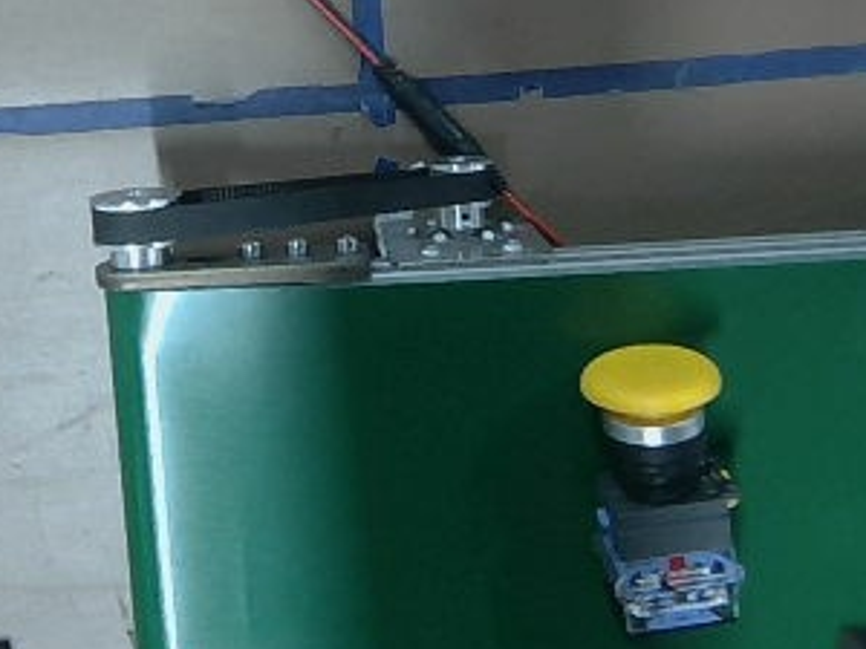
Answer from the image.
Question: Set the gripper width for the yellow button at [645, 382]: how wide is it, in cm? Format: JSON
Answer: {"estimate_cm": 2.4}

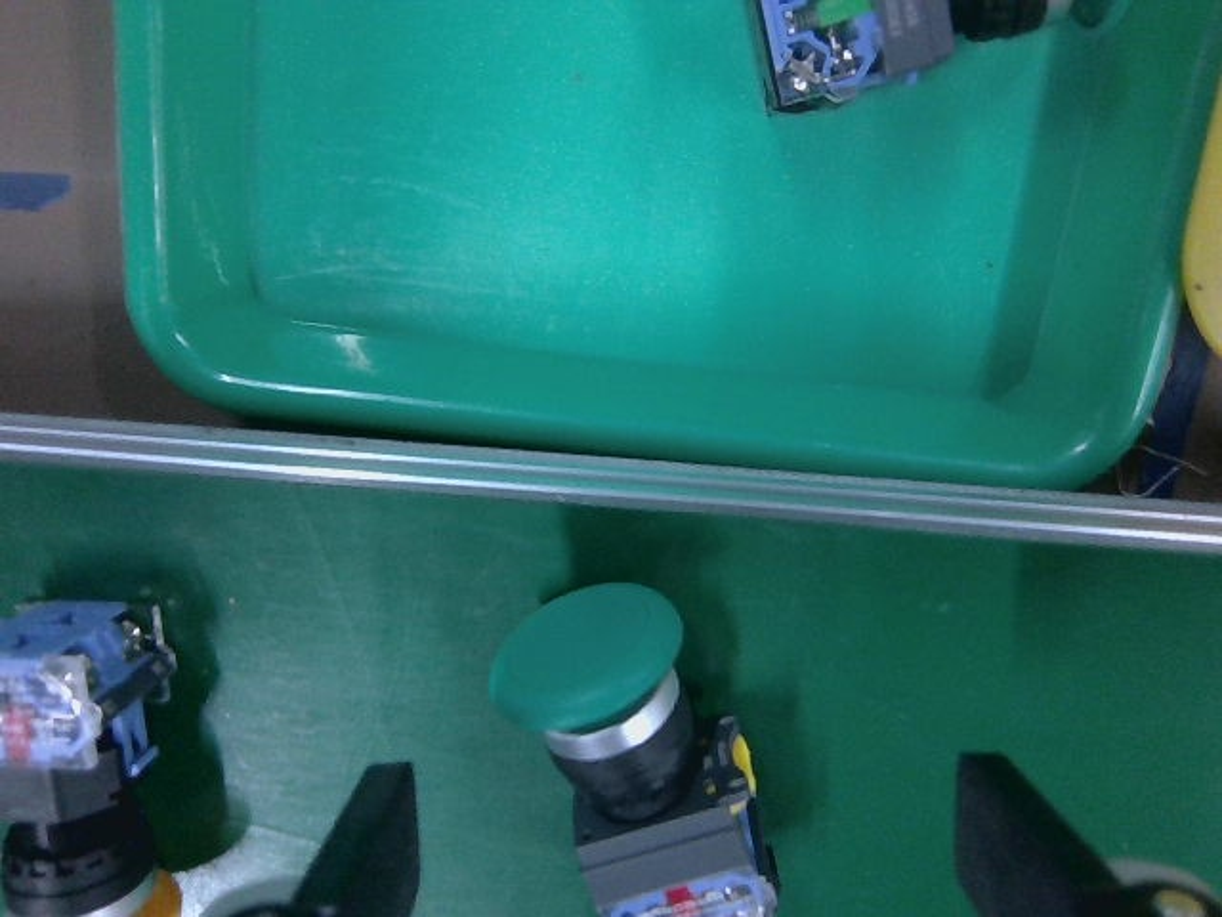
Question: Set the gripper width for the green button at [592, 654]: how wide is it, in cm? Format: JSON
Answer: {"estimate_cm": 3.7}

